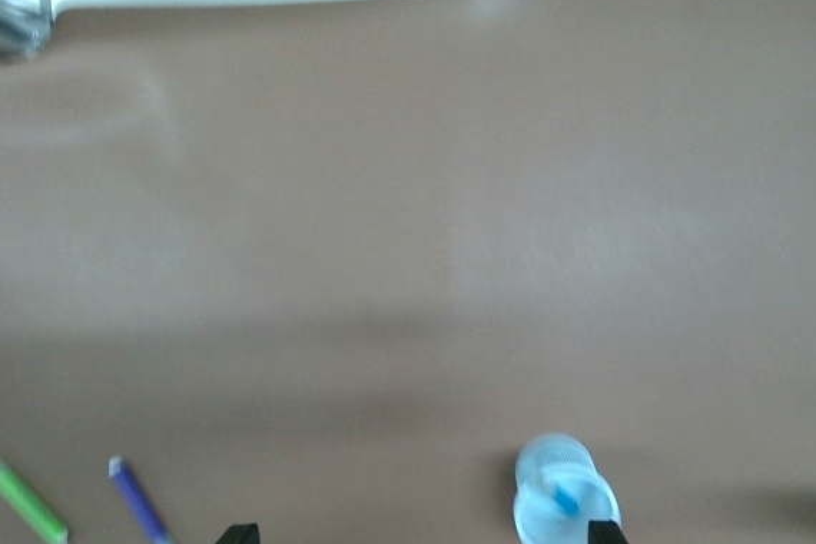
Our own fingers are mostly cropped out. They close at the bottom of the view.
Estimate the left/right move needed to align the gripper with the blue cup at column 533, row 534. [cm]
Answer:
8 centimetres to the right.
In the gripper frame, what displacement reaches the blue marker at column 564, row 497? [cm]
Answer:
12 centimetres to the right, then 15 centimetres down, then 38 centimetres forward.
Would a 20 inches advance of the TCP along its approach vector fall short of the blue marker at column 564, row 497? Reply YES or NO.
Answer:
NO.
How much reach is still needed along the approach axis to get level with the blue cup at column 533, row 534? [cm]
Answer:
33 centimetres.
